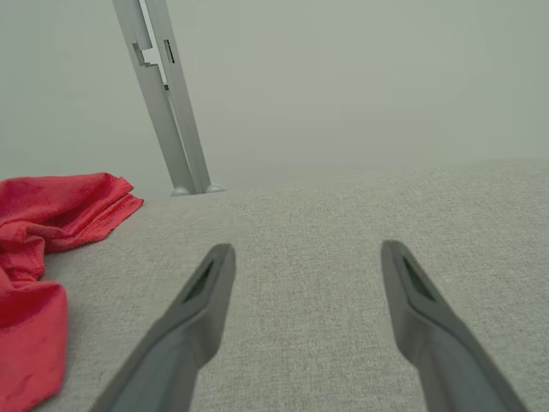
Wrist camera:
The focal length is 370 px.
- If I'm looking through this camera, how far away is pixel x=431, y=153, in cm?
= 70.4
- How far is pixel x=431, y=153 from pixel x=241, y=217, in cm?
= 49.4
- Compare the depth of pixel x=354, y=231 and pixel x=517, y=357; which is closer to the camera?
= pixel x=517, y=357
